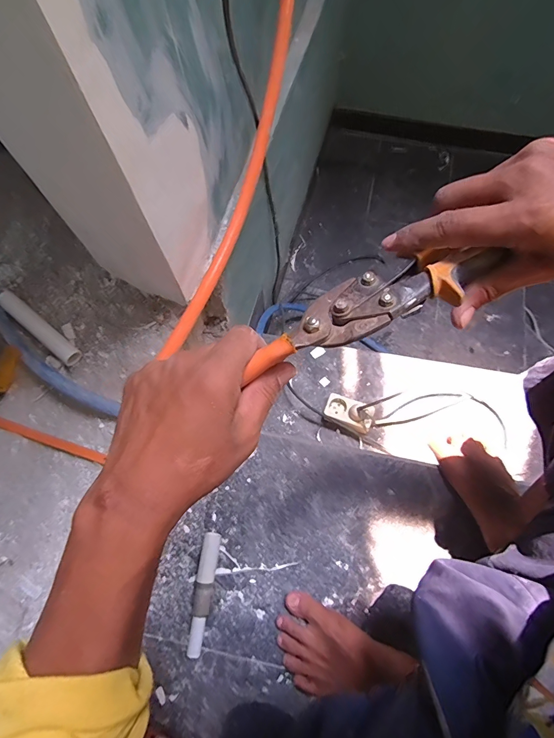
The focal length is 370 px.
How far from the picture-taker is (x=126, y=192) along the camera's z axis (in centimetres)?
35.4

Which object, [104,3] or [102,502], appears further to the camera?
[104,3]

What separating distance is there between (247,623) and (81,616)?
1.487ft

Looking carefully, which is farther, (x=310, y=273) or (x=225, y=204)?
(x=310, y=273)

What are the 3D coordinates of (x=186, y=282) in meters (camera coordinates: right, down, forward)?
(-0.128, -0.123, 0.527)

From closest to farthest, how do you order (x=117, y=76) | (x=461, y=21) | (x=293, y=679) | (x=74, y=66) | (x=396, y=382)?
(x=74, y=66) < (x=117, y=76) < (x=293, y=679) < (x=396, y=382) < (x=461, y=21)

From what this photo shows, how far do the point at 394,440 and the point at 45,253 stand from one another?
2.522 feet

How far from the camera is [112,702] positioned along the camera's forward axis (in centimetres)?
18.1

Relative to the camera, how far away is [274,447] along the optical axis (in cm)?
64.3

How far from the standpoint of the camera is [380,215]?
50.46 inches

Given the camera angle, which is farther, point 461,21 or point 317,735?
point 461,21

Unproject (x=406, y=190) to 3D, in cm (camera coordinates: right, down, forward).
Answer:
(45.7, -62.8, 129.9)

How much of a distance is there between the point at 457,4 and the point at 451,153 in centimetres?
41.0

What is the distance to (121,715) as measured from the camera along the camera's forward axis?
18.2cm

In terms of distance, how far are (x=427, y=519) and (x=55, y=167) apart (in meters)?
0.676

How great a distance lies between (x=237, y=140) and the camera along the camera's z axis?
569mm

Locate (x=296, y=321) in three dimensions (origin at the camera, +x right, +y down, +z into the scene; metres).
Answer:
(0.060, -0.147, 1.149)

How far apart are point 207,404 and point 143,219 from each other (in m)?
0.263

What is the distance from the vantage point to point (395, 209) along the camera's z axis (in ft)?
4.182

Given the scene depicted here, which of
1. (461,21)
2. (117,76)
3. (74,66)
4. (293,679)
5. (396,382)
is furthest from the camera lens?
(461,21)

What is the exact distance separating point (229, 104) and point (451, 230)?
1.411 feet

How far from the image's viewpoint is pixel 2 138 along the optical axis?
334mm

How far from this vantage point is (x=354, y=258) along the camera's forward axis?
4.058ft
